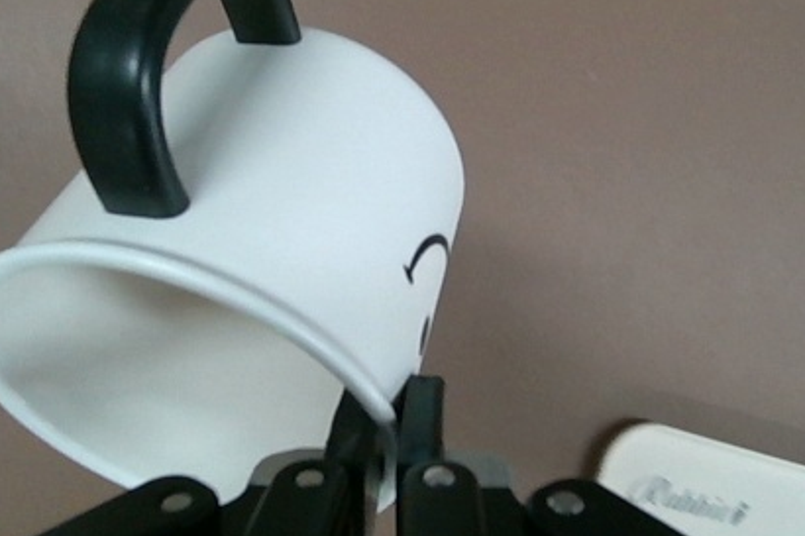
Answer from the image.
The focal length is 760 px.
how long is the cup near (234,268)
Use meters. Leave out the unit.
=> 0.114
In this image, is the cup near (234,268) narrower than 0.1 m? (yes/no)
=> Yes.
